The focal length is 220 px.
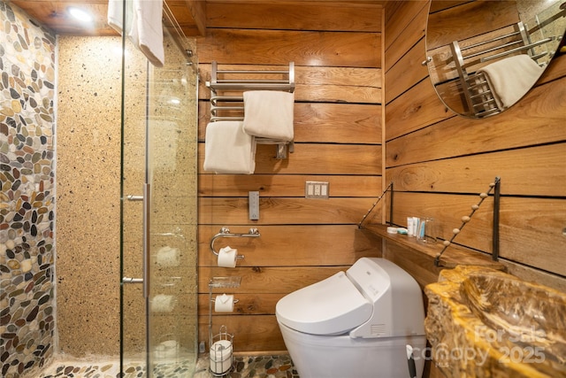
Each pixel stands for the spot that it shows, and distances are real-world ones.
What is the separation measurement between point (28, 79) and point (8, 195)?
2.19 ft

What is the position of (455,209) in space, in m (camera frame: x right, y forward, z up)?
(0.76, 0.99, -0.09)

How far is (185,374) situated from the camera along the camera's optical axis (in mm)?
1217

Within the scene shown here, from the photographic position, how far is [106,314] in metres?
1.46

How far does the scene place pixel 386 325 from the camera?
1.01m

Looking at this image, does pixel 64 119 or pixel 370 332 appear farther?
pixel 64 119

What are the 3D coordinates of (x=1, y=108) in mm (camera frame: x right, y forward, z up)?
(-1454, 1155, 416)

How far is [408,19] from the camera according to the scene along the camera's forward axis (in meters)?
1.28

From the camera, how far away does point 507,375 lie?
35cm

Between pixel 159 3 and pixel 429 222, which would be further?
pixel 429 222

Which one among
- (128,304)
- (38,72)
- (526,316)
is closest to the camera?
(526,316)

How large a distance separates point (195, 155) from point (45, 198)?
94cm

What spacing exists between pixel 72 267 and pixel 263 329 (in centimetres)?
130

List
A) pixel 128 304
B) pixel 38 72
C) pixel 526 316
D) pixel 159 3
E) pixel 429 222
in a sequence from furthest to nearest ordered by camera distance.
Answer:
pixel 38 72 > pixel 429 222 > pixel 159 3 > pixel 128 304 > pixel 526 316

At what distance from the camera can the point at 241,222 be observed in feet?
4.86

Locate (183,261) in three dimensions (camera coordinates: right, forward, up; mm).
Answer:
(-555, 1247, -404)

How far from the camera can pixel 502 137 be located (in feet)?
2.63

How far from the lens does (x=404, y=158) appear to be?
133 cm

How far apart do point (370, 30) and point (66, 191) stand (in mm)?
2254

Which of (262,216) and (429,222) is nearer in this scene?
(429,222)

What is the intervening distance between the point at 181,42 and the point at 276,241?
1.29 m

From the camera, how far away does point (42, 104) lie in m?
1.36

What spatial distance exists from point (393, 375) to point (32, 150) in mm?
2281
